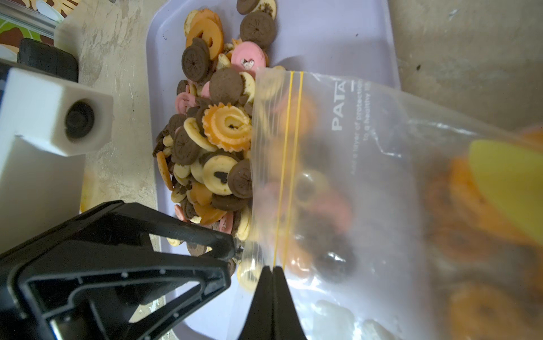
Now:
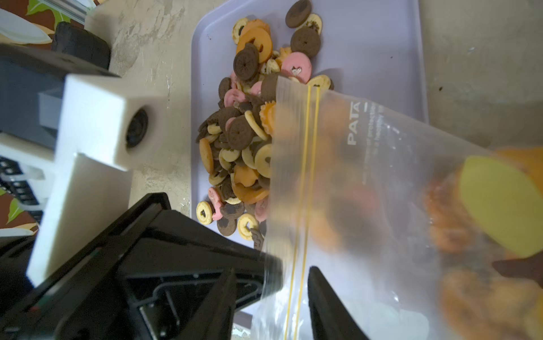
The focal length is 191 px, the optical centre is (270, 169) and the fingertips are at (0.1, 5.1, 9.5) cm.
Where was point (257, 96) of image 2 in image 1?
[209, 99]
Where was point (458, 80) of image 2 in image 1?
[440, 54]
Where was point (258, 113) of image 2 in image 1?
[201, 119]
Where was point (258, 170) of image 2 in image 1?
[209, 188]
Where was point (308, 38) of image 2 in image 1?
[259, 24]
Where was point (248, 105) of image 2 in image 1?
[195, 110]
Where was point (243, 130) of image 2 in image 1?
[187, 141]
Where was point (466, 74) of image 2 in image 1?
[449, 45]
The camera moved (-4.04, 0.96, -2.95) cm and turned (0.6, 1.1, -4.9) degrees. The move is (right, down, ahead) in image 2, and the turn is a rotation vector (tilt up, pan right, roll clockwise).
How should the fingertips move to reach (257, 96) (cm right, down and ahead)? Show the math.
Match in image 1: (209, 99)
Lens distortion: small
Corrected for the turn = (209, 99) rotated by (-0.6, -1.1, 4.9) degrees = (211, 96)
Disparity in x = 211 − 257 = -46 px
Pixels from centre = 211 − 270 = -59 px
Depth = (focal length × move right − pixels from centre × move ahead) / disparity = (191 × (-4.04) − (-59) × (-2.95)) / (-46) = (-771.64 − 174.05) / (-46) = -945.69 / (-46) = 20.6 cm
Right of the camera ≈ -1.3 cm
Down from the camera ≈ -7.3 cm
From the fingertips = (right, down, depth) − fingertips = (-1.3, -7.3, 20.6) − (0.1, 5.1, 9.5) = (-1.4, -12.4, 11.1) cm
Between the fingers? no
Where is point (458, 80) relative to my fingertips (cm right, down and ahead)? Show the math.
Match in image 1: (440, 54)
Lens distortion: small
Corrected for the turn = (440, 54) rotated by (-0.6, -1.1, 4.9) degrees = (441, 73)
Disparity in x = 441 − 458 = -17 px
Pixels from centre = 441 − 270 = 171 px
Depth = (focal length × move right − pixels from centre × move ahead) / disparity = (191 × (-4.04) − 171 × (-2.95)) / (-17) = (-771.64 − (-504.45)) / (-17) = -267.19 / (-17) = 15.7 cm
Right of the camera ≈ 15.6 cm
Down from the camera ≈ -6.8 cm
From the fingertips = (right, down, depth) − fingertips = (15.6, -6.8, 15.7) − (0.1, 5.1, 9.5) = (15.5, -11.9, 6.2) cm
Between the fingers? no
